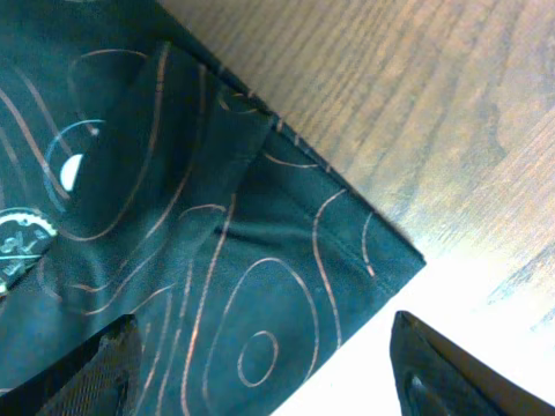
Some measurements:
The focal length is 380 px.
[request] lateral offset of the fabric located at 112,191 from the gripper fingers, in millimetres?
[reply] Left 64 millimetres.
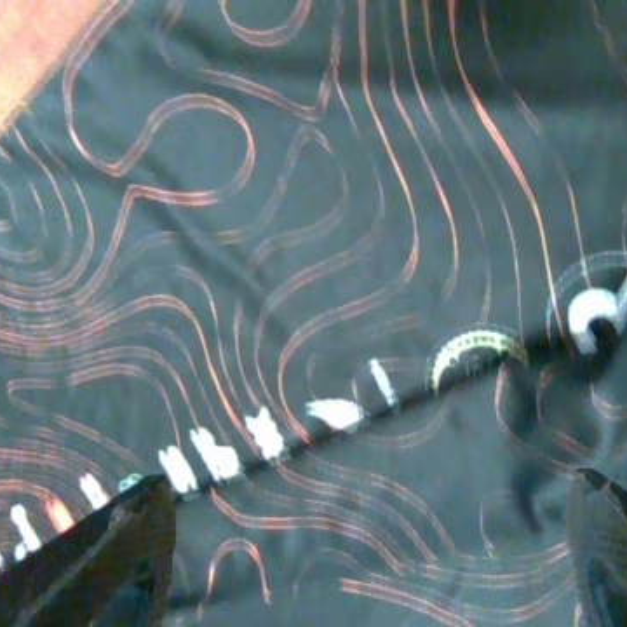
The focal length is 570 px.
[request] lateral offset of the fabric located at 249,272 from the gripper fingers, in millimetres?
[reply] Left 49 millimetres.
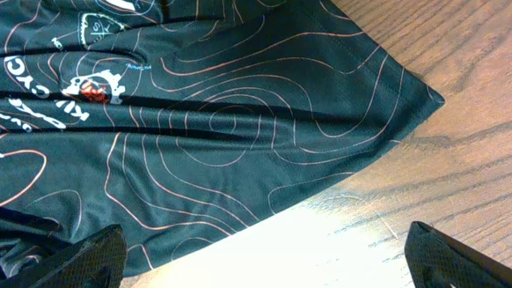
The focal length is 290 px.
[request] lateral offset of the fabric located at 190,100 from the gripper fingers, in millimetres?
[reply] Left 59 millimetres.
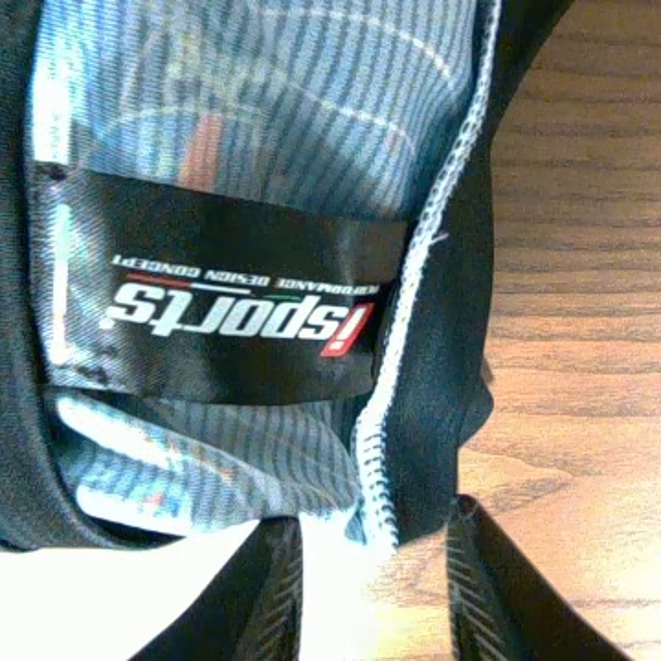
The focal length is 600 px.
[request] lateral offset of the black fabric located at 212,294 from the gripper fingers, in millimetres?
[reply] Left 20 millimetres.
